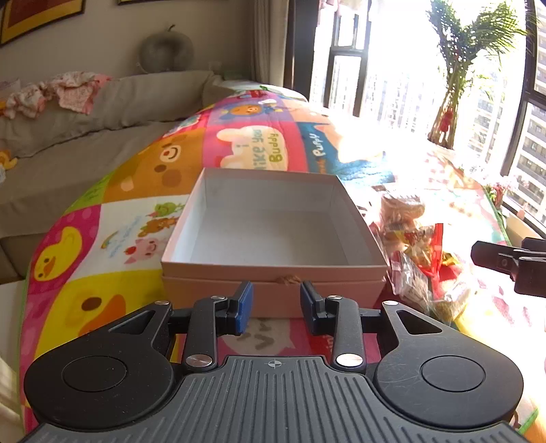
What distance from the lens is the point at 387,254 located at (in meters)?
0.29

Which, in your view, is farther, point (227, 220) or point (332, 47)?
point (332, 47)

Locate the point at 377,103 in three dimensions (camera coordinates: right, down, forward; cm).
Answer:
(125.3, -146.7, 263.6)

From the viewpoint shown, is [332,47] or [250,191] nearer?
[250,191]

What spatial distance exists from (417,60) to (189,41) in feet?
6.82

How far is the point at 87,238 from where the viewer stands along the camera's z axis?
36.7cm

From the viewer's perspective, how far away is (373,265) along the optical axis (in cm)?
20.7

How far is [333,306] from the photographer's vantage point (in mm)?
94

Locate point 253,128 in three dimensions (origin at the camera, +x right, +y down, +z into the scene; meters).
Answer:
(-0.042, -0.204, 0.512)

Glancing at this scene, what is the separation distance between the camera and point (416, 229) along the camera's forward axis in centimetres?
30.7

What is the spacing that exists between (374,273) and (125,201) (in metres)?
0.41

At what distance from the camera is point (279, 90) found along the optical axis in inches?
34.76

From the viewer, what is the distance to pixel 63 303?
224 mm

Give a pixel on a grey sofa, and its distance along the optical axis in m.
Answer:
(68, 136), 0.968 m

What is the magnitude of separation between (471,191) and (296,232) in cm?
53.7

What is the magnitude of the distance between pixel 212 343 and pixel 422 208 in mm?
352

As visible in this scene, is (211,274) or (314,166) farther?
(314,166)

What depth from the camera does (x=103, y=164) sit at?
2.388 ft
